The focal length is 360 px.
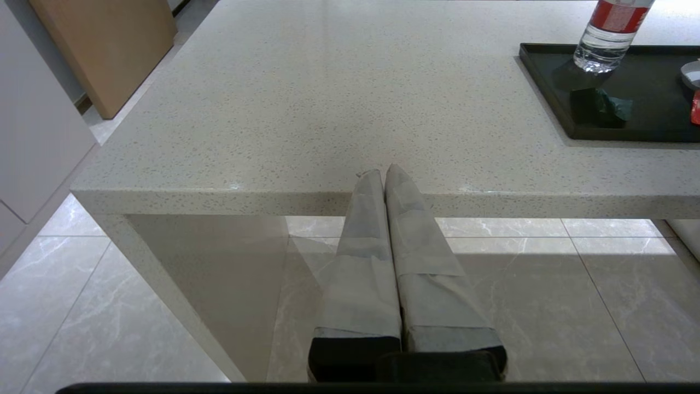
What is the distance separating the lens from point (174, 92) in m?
0.506

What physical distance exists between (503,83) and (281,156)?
35.5 cm

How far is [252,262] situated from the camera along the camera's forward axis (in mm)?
910

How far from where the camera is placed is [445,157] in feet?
1.355

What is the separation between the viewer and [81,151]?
167.3 centimetres

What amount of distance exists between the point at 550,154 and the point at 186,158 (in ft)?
1.400

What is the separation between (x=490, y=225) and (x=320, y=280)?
701 mm

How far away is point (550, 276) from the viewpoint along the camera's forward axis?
1265 millimetres

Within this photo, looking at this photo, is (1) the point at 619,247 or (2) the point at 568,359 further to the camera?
(1) the point at 619,247

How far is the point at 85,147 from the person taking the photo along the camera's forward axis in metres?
1.703

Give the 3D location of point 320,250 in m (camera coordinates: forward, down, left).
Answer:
(1.345, 0.185, 0.114)

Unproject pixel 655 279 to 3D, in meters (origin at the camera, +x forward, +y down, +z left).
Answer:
(1.247, 0.277, -1.080)

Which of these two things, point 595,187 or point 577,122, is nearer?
point 595,187

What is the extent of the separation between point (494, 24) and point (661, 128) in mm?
367

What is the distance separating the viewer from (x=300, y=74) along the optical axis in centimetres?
54.9

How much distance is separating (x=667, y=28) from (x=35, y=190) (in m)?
2.064

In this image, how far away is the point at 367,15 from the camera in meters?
0.721

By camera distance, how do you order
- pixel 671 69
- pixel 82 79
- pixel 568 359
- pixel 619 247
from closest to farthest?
pixel 671 69 < pixel 568 359 < pixel 619 247 < pixel 82 79

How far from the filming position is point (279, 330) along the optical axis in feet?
3.828

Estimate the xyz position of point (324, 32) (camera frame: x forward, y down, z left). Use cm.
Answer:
(66.0, -31.6, 5.0)

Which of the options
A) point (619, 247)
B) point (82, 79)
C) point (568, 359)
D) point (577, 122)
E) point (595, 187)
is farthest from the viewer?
point (82, 79)

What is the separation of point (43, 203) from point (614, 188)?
75.79 inches

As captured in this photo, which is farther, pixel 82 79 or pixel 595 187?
pixel 82 79
